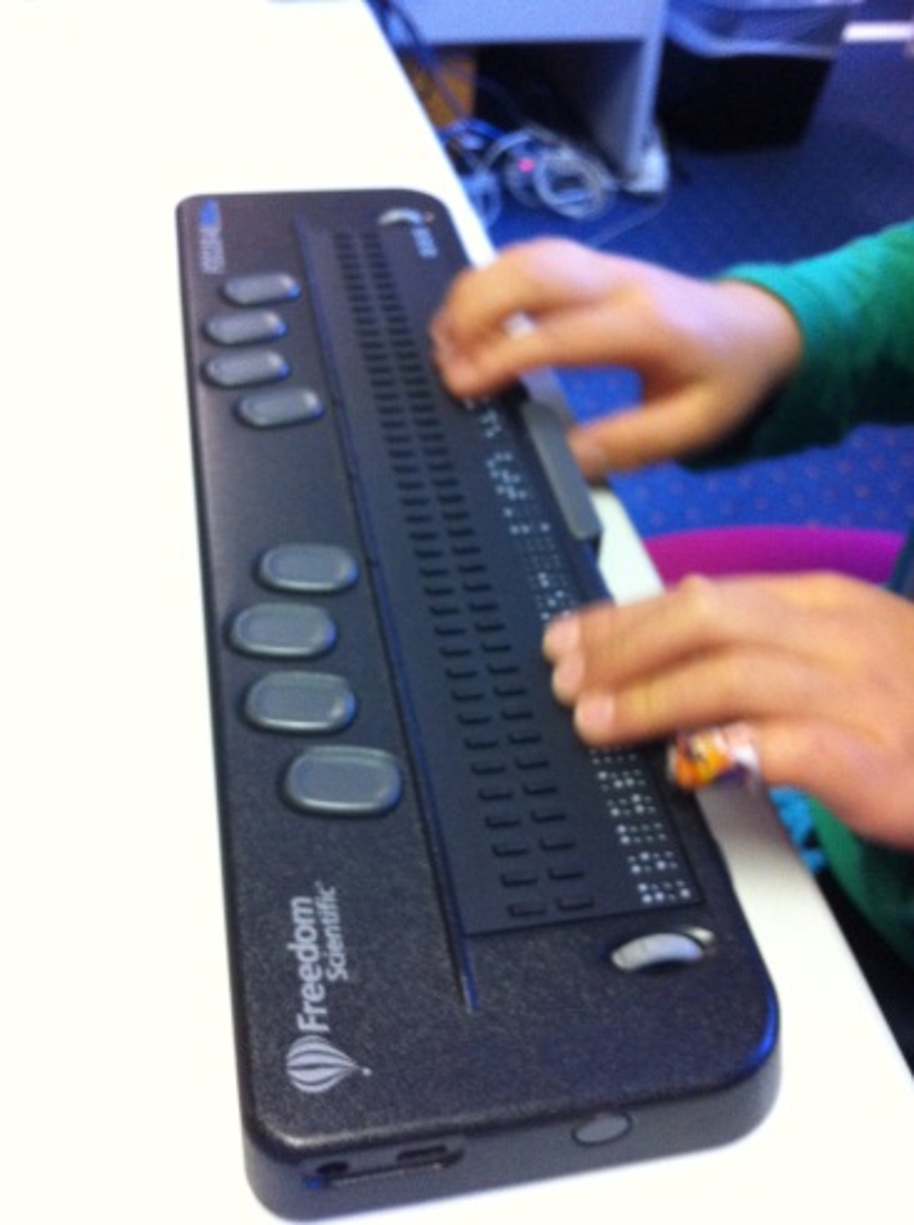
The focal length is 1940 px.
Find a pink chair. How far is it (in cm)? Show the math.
Position in the image: (775, 551)
Edges: (648, 551), (900, 549)
Span in pixels = √((900 − 648)² + (551 − 549)²) = 252 px
Real span ≈ 9.0 cm
Depth = focal length × real span ÷ span in pixels = 1940 × 9.0 ÷ 252 = 69.3 cm
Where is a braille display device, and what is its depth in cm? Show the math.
Position in the image: (427, 750)
Edges: (285, 197), (539, 1176)
Span in pixels = √((539 − 285)² + (1176 − 197)²) = 1011 px
Real span ≈ 23.0 cm
Depth = focal length × real span ÷ span in pixels = 1940 × 23.0 ÷ 1011 = 44.1 cm
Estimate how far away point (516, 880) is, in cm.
42.9
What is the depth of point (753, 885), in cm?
46.3
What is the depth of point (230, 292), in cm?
58.5
